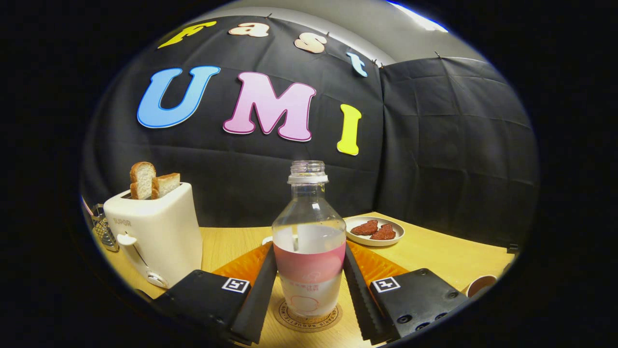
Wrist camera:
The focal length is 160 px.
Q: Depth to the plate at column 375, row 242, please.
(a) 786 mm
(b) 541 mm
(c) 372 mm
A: c
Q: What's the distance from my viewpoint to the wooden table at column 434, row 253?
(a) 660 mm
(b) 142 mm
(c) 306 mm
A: c
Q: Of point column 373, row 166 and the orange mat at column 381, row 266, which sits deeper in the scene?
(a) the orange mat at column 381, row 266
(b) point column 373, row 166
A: b
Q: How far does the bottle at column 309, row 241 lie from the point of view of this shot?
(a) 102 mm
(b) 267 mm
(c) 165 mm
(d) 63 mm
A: a
